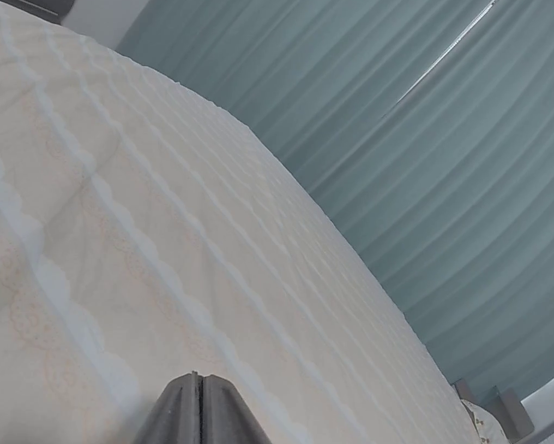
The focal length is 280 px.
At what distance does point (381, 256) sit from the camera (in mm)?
1365

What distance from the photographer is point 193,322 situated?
0.535 feet

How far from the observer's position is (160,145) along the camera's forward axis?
0.308 metres

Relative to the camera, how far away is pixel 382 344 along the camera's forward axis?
508mm

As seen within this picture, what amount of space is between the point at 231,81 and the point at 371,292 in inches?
50.74

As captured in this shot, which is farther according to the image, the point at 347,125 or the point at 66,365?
the point at 347,125

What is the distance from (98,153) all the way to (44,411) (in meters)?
0.196

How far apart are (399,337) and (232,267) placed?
64.8cm

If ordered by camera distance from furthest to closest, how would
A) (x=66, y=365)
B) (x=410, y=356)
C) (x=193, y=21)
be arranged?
(x=193, y=21) → (x=410, y=356) → (x=66, y=365)

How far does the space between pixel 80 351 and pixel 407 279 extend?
4.770 ft

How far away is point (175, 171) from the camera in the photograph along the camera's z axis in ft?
0.953

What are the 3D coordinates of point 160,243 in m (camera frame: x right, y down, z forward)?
(-0.082, 0.015, 0.188)

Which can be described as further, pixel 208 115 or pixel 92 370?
pixel 208 115

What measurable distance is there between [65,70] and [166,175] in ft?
0.599

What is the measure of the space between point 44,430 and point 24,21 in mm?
468

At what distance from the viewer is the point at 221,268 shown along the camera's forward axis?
0.766 ft

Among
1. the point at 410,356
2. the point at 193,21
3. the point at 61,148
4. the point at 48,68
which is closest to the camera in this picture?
the point at 61,148

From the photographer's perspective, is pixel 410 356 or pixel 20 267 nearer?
pixel 20 267

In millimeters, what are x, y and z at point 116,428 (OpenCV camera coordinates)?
(-59, 84, 83)

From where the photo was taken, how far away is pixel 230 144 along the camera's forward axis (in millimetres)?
625

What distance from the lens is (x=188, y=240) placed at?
220mm

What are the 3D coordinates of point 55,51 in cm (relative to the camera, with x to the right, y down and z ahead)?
(-26.4, -22.7, 25.3)

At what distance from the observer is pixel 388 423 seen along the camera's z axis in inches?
11.76
